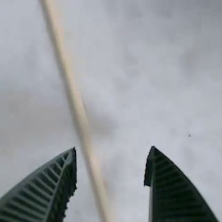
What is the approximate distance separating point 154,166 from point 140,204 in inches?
3.61

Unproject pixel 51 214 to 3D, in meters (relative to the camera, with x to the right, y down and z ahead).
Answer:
(-0.021, 0.036, 0.090)

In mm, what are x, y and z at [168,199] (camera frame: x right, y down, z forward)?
(20, 31, 96)

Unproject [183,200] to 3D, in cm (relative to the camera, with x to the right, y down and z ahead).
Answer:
(2.5, 3.1, 9.5)

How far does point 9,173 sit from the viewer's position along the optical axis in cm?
17.5

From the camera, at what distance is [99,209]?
0.193 meters

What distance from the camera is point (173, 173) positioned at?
11.0cm

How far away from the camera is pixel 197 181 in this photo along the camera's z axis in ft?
0.623

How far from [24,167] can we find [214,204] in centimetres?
13.8

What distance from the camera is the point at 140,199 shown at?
0.193 metres

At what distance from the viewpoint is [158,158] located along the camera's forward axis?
0.119 m

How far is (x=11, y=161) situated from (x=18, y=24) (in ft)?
0.294

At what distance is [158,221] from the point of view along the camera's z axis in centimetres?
8.6

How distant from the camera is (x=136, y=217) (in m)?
0.198

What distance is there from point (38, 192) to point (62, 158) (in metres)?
0.025

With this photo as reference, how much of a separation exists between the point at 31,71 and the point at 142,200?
0.394 ft

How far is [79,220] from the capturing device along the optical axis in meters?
0.196

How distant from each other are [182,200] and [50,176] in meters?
0.051
